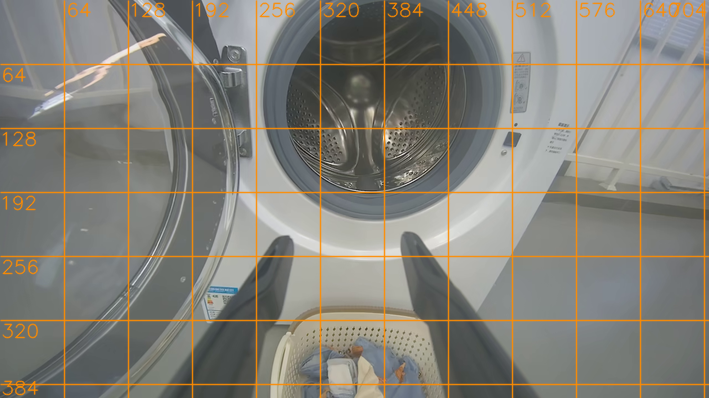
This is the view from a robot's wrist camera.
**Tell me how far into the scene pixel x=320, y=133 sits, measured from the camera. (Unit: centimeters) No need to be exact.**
64 cm

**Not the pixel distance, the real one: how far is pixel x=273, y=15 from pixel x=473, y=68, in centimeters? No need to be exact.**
25 cm

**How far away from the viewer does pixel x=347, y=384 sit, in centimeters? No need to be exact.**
42 cm

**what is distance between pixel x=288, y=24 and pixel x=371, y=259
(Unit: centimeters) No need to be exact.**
37 cm

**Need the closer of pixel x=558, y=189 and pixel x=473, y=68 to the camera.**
pixel x=473, y=68

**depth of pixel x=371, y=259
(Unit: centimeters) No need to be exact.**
49 cm

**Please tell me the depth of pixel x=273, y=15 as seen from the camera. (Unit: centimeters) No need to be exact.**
29 cm

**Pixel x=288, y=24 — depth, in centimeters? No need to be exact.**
30 cm

